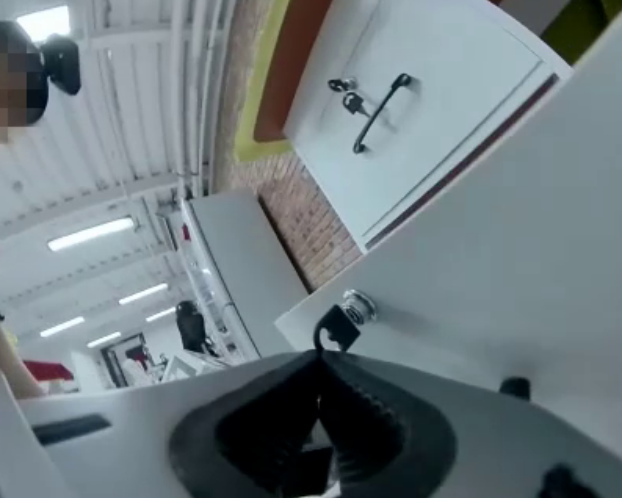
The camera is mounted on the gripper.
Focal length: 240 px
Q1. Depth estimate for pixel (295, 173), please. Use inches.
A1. Pixel (295, 173) sits about 55.7 inches away.

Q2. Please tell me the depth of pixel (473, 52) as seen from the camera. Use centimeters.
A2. It's roughly 14.1 centimeters from the lens.

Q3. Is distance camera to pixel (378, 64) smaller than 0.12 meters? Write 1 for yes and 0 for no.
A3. 0

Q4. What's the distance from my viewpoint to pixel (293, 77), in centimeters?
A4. 32.1 centimeters.

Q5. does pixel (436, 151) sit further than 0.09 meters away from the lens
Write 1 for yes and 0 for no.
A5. 1

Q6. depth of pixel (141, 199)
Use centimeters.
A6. Maybe 293.7 centimeters.

